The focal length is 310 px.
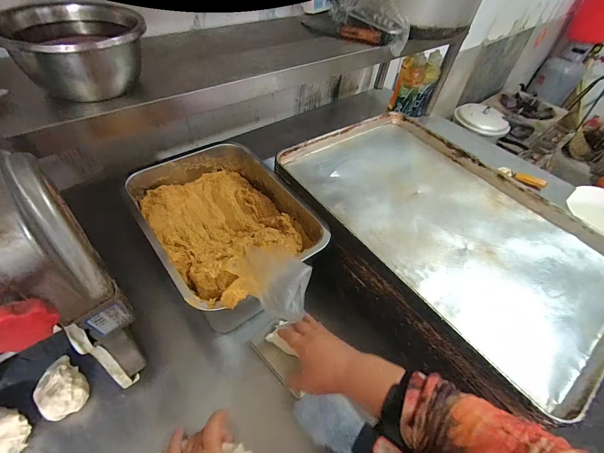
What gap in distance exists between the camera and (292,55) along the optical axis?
2.124 feet

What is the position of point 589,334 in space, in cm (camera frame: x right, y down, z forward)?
(43.9, 16.5, 46.6)

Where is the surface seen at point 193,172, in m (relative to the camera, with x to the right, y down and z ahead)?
(-0.236, -0.118, 0.665)

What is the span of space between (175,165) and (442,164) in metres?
0.59

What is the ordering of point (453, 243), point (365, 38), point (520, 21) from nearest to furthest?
point (453, 243) → point (365, 38) → point (520, 21)

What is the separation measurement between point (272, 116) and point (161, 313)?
71.8cm

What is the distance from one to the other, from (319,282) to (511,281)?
334mm

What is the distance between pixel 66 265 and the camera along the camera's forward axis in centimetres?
28.2

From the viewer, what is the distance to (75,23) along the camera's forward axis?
47.9cm

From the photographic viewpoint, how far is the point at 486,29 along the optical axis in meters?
1.68

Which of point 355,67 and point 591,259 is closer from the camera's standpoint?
point 591,259

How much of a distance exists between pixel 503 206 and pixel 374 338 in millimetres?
379

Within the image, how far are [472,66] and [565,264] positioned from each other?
1.71m

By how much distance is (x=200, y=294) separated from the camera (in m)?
0.47

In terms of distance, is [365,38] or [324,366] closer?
[324,366]

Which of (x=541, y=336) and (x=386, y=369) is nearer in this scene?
(x=386, y=369)

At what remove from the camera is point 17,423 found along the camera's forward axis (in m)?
0.41

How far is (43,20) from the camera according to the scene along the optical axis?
1.488 ft

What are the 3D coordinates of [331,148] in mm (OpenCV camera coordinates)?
(66, -179, 699)

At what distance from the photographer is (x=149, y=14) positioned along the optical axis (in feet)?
2.14

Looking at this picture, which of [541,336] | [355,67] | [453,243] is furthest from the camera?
[355,67]

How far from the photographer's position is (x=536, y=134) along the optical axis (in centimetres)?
200.4

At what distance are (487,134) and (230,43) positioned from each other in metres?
1.42
